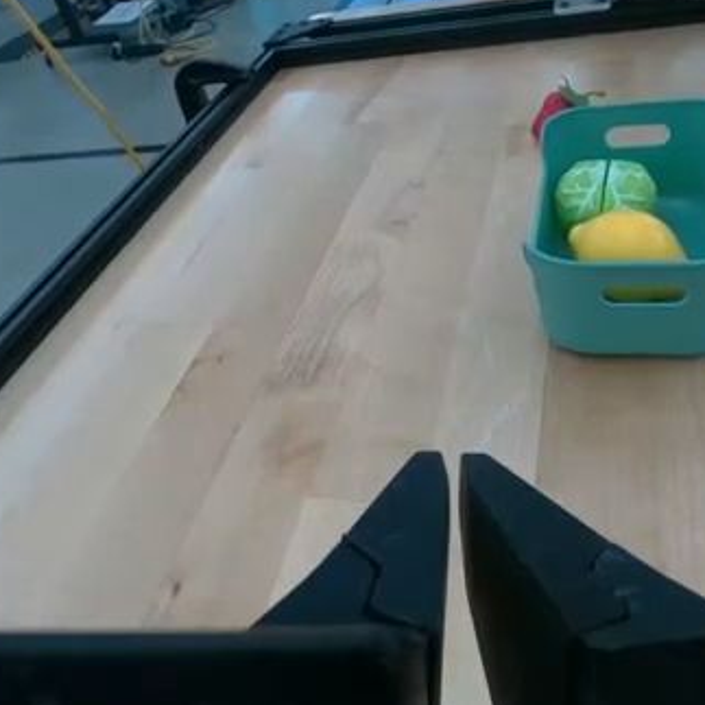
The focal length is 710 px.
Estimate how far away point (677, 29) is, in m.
0.62
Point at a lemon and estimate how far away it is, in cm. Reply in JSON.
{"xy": [627, 236], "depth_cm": 33.4}
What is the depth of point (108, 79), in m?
3.97
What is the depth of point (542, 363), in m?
0.34
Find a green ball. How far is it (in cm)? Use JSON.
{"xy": [601, 186], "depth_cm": 37.1}
